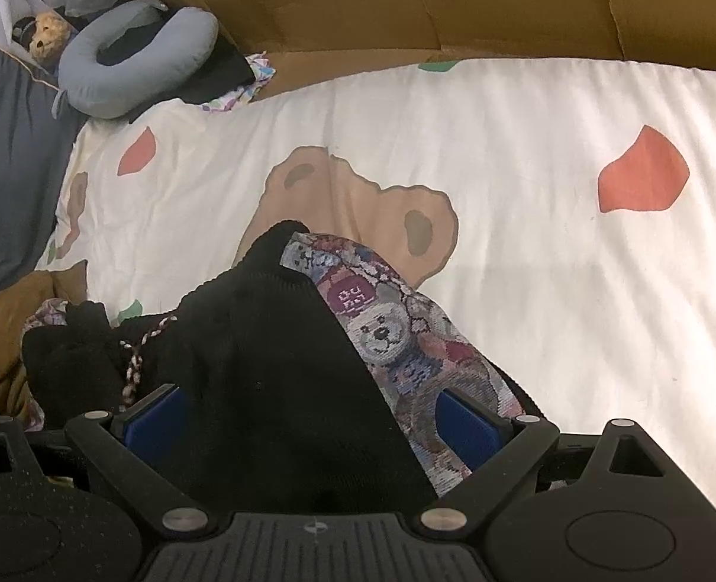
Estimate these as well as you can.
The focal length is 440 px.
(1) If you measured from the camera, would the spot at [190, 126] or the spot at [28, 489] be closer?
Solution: the spot at [28, 489]
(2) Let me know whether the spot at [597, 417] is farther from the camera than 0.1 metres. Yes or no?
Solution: yes
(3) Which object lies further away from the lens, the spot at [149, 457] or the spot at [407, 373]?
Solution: the spot at [407, 373]
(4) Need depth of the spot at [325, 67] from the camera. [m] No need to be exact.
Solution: about 0.53 metres
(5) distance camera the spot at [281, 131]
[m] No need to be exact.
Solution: about 0.43 metres
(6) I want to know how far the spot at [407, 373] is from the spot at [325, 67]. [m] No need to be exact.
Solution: about 0.46 metres
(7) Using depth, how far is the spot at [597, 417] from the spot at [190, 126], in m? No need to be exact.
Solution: about 0.54 metres
